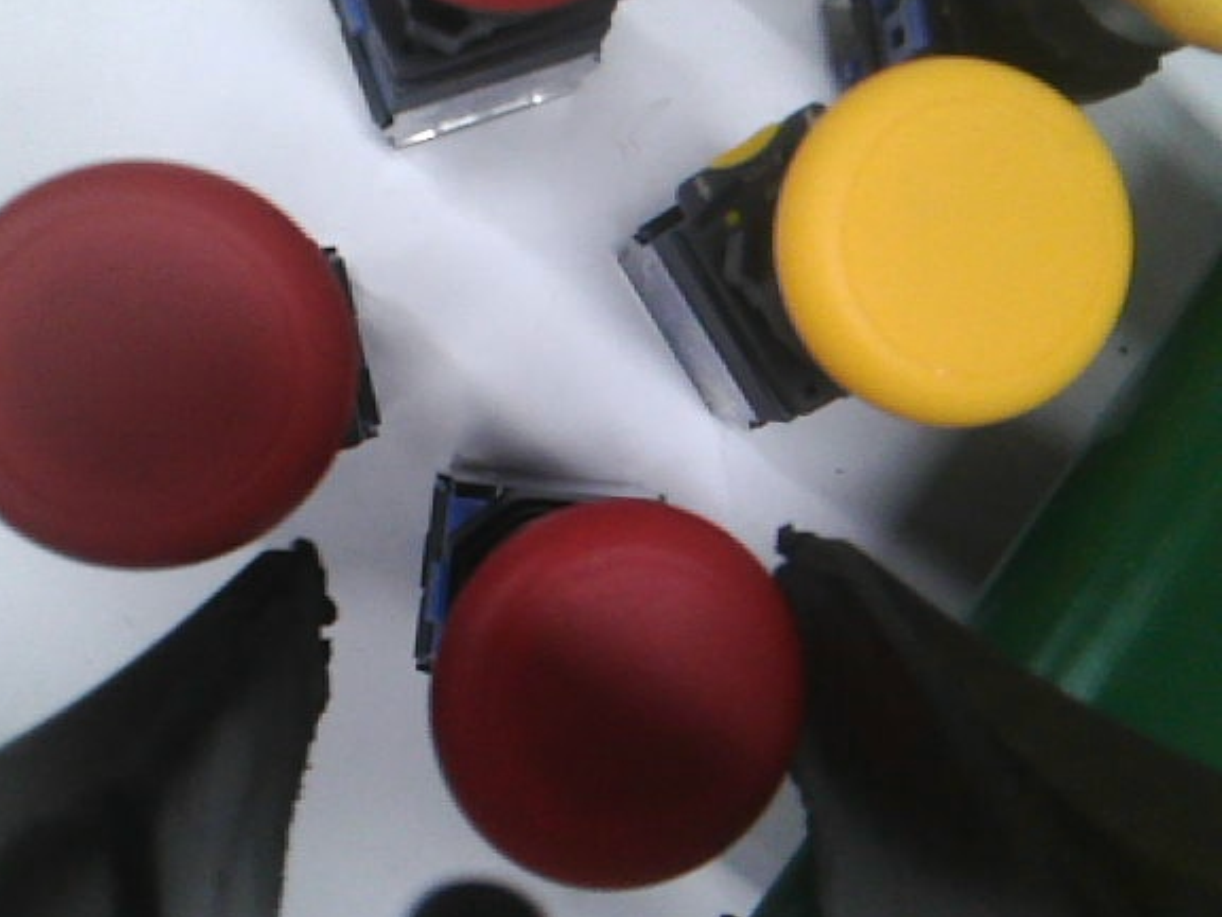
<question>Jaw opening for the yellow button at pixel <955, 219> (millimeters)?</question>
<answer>37 mm</answer>
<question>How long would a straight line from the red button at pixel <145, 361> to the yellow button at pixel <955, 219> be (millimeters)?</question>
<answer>81 mm</answer>
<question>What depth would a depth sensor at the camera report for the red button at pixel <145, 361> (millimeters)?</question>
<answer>95 mm</answer>
